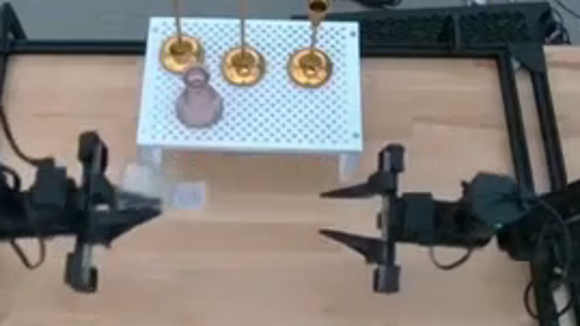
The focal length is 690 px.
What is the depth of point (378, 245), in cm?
81.1
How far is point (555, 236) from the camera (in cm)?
82.7
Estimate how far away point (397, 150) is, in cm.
83.8
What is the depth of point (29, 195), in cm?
77.6
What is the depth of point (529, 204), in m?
0.772
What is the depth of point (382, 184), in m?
0.827
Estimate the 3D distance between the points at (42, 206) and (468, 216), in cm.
47.6
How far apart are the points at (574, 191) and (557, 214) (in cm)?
3.4
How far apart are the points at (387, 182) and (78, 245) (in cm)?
37.2
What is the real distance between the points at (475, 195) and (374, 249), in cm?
13.2
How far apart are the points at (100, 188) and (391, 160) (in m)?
0.347
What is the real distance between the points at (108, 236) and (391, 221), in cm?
33.6
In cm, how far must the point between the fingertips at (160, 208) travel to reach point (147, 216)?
1.7
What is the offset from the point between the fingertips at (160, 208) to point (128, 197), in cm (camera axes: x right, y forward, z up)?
-3.6, -0.1, 1.2
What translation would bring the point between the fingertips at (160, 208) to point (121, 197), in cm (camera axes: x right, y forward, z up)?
-4.3, -0.2, 1.2
